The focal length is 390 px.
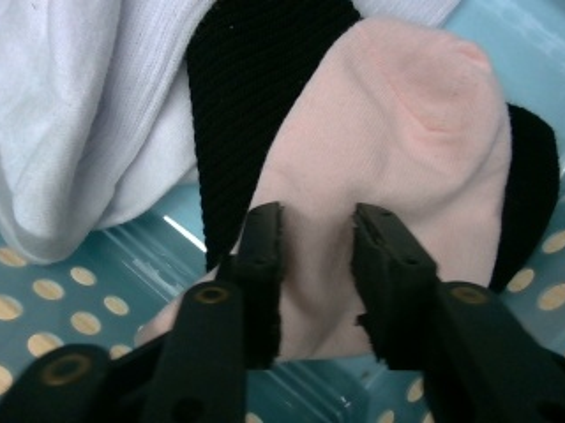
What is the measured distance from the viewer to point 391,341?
0.074 meters

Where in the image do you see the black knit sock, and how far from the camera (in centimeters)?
(255,80), 11.2 centimeters

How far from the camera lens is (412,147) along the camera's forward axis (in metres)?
0.102

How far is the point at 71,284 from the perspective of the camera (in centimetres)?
12.0

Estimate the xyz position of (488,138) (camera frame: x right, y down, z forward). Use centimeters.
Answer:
(5.6, -2.0, 10.4)

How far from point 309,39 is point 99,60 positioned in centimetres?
6.0

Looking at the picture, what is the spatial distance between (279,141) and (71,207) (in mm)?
66

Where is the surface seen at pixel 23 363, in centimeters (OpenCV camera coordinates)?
(-6.0, 3.6, 8.9)

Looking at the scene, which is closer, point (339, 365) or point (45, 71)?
point (45, 71)

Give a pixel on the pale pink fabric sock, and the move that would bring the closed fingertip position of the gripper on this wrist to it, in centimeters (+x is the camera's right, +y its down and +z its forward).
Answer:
(403, 159), offset (2.0, -1.9, -1.8)

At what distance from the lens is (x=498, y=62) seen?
0.128 meters

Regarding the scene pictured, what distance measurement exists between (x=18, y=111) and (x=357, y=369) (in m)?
0.141

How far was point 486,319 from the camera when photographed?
0.061m

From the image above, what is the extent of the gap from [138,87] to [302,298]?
80 millimetres

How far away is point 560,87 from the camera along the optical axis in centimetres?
12.6

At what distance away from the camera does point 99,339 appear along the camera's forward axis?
110 millimetres

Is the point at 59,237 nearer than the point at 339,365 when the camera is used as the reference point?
Yes

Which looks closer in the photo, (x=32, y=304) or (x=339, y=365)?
(x=32, y=304)

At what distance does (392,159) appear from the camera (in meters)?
0.093
